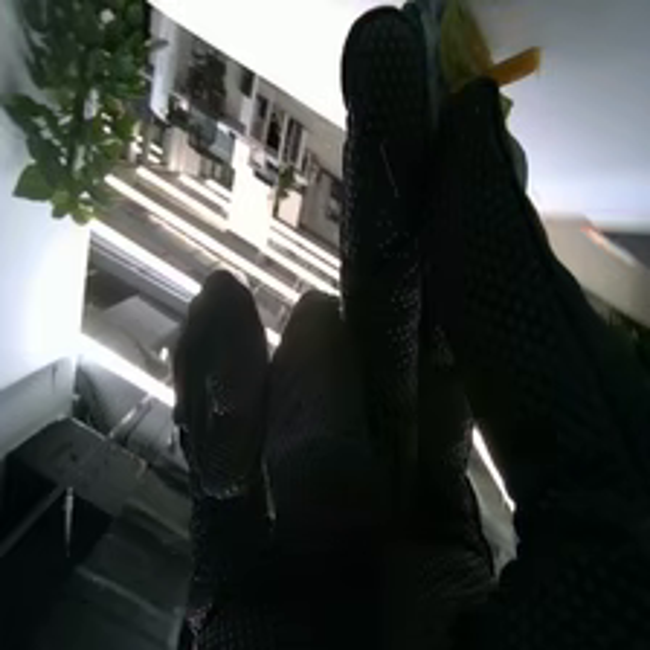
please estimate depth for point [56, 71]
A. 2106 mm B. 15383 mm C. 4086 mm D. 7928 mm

A. 2106 mm

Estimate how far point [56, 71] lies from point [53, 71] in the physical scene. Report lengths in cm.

1.6 cm

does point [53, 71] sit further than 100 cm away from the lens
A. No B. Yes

B. Yes

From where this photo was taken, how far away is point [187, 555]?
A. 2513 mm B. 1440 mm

A. 2513 mm

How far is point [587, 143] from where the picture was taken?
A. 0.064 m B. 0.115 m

B. 0.115 m

